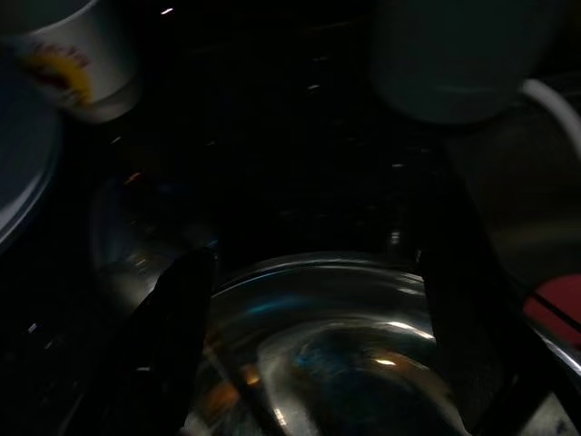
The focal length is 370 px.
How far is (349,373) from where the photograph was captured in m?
0.15

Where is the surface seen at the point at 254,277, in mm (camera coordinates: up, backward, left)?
(-25, -154, 15)

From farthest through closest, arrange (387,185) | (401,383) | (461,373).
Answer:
1. (387,185)
2. (401,383)
3. (461,373)

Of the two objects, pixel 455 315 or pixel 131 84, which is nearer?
pixel 455 315

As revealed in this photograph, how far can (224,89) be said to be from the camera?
31.0cm

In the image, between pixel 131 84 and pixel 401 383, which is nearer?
pixel 401 383

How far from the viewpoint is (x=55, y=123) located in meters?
0.28

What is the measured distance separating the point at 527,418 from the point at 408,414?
0.10 meters

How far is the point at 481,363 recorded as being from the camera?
7.2 centimetres

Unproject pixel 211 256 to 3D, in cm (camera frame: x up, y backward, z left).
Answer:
(-1.1, -10.1, 2.2)

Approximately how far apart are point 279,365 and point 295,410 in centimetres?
2.0

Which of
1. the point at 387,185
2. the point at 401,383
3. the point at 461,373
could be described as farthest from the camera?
the point at 387,185

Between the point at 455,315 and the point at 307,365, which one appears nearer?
the point at 455,315

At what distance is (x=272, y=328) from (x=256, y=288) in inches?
0.71

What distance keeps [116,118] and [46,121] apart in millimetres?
48

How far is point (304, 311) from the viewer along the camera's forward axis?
155 mm

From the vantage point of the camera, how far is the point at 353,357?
0.508 ft

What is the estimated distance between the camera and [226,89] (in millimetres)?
310

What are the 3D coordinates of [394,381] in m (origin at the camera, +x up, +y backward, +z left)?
(-0.068, -0.152, -0.043)

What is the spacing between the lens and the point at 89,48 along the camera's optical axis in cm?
24.3

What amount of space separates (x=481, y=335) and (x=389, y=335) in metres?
0.08

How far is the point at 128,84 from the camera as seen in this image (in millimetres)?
286
